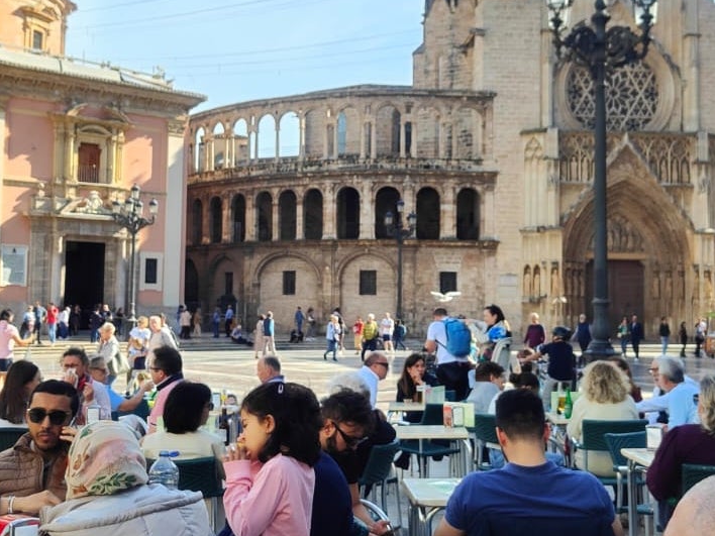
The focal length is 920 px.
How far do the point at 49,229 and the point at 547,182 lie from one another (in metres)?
18.5

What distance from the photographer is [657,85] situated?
38.1m

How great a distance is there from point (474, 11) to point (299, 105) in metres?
9.01

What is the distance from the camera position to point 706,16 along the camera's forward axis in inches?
1487

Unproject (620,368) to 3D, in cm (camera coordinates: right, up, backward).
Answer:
(230, -88, -795)

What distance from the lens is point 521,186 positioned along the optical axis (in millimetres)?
36355

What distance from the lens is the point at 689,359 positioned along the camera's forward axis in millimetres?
29314

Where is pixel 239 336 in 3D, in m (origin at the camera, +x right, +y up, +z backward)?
(-4.16, -2.43, -32.59)

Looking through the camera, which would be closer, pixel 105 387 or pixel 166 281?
pixel 105 387

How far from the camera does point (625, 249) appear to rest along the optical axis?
3764 centimetres

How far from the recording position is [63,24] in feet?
119

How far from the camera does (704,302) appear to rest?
3590 cm

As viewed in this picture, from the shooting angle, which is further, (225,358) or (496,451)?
(225,358)

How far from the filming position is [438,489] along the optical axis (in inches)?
192

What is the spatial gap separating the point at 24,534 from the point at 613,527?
2292mm

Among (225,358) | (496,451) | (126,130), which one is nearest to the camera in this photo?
(496,451)

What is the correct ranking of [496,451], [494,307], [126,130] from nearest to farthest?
[496,451] < [494,307] < [126,130]

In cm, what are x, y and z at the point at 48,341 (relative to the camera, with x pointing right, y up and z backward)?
(-957, -229, -2871)

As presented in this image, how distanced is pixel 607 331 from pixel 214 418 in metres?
5.49

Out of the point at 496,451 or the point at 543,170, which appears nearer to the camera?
the point at 496,451

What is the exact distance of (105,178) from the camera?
3167 centimetres

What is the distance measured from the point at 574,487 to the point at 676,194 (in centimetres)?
3558

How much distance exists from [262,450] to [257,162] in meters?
36.9
